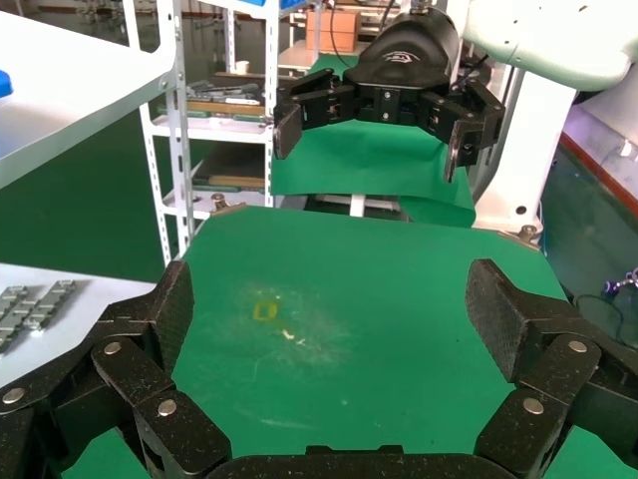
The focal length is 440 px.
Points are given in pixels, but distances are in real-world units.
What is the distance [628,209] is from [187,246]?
3484mm

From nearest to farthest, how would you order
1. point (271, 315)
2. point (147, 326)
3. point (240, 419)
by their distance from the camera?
point (147, 326) → point (240, 419) → point (271, 315)

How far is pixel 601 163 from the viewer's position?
11.943 feet

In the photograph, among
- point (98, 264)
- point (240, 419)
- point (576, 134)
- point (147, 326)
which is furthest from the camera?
point (576, 134)

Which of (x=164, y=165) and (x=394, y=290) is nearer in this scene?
(x=394, y=290)

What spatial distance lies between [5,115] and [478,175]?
190.7 centimetres

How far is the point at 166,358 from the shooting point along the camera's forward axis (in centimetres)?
12.2

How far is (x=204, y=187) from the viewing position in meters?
1.839

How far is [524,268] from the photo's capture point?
0.740 metres

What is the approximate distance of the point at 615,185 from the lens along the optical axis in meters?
3.404

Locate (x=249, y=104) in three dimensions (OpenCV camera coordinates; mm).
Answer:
(-267, -517, 1655)

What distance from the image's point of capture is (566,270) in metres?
2.472

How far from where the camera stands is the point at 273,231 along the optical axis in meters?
0.776

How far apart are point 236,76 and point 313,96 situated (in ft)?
6.136

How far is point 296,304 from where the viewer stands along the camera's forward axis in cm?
61.2

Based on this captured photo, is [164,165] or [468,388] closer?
[468,388]

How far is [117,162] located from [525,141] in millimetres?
2564

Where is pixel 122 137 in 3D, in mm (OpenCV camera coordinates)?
(-1573, -816, 3388)

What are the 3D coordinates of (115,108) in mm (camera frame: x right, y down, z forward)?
(-215, -138, 447)

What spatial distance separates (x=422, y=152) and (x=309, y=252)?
79.4 cm

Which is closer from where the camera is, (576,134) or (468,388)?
(468,388)

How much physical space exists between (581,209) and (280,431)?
3.346m

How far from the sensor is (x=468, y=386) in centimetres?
51.8
